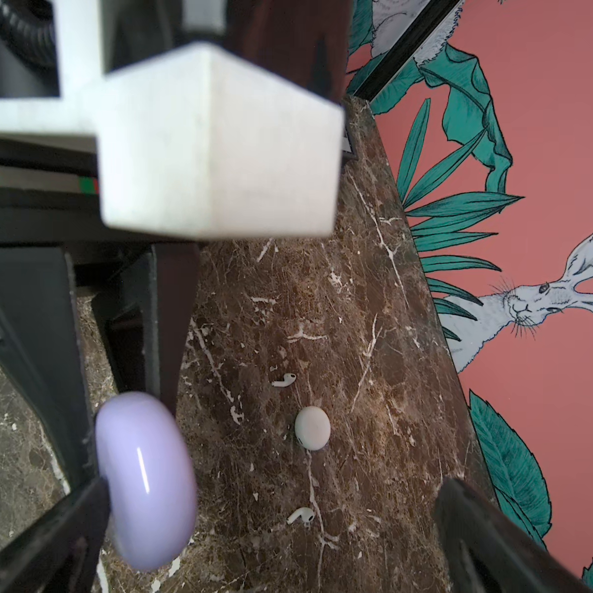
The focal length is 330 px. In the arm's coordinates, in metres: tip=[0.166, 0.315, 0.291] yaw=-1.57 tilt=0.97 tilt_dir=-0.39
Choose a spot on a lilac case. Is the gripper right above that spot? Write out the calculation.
Lilac case: pixel (146, 480)
Spot straight below the gripper: (123, 471)
Gap right in the picture ≈ -0.031 m (measured parallel to the ground, though from here the point appears right of the landing spot)
Gap up in the picture ≈ 0.004 m
Picture right, in the arm's axes = (cos(yaw), sin(yaw)) = (cos(-1.57), sin(-1.57)) = (0.001, -1.000)
Picture up, in the arm's axes = (-sin(yaw), cos(yaw)) = (1.000, 0.001)
Move = gap right × picture right + gap up × picture up = -0.031 × (0.001, -1.000) + 0.004 × (1.000, 0.001) = (0.004, 0.031) m
New position = tip + move = (0.166, 0.315) + (0.004, 0.031) = (0.170, 0.346) m
Length of the move = √(0.004² + 0.031²) = 0.031 m
Lined up (within 0.02 m)? 0.031 ≥ 0.02, so no
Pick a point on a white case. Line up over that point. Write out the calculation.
White case: pixel (312, 426)
Spot straight below the gripper: (123, 471)
Gap right in the picture ≈ 0.211 m
Gap up in the picture ≈ 0.043 m
Picture right, in the arm's axes = (cos(yaw), sin(yaw)) = (cos(-1.57), sin(-1.57)) = (0.001, -1.000)
Picture up, in the arm's axes = (-sin(yaw), cos(yaw)) = (1.000, 0.001)
Move = gap right × picture right + gap up × picture up = 0.211 × (0.001, -1.000) + 0.043 × (1.000, 0.001) = (0.043, -0.211) m
New position = tip + move = (0.166, 0.315) + (0.043, -0.211) = (0.209, 0.104) m
Length of the move = √(0.043² + (-0.211)²) = 0.215 m
Already lined up (within 0.02 m)? 0.215 ≥ 0.02, so no
